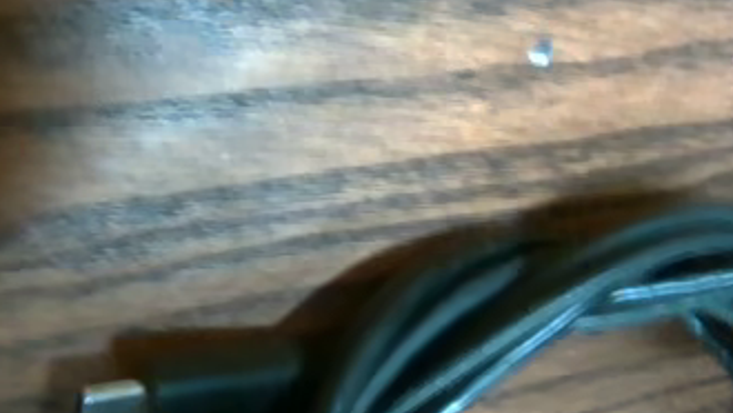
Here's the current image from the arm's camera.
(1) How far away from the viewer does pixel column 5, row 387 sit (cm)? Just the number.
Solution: 7.6
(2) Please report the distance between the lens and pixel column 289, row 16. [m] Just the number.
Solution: 0.080
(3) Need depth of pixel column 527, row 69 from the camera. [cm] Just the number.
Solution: 9.7
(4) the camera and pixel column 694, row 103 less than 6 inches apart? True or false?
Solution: true
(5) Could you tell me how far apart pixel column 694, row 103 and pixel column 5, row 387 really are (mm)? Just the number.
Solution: 103
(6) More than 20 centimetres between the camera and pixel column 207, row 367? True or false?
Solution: false
